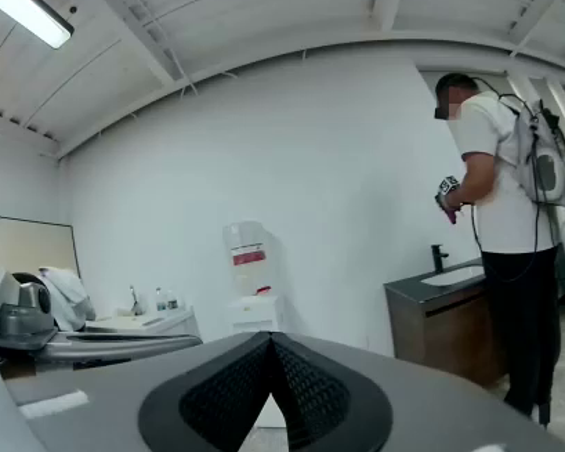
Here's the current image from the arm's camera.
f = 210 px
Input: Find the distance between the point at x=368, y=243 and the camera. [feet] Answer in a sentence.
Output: The estimated depth of the point at x=368, y=243 from the camera is 4.1 feet.
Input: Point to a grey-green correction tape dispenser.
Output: I don't see a grey-green correction tape dispenser.
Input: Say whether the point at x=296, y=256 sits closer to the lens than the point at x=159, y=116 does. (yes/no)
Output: yes
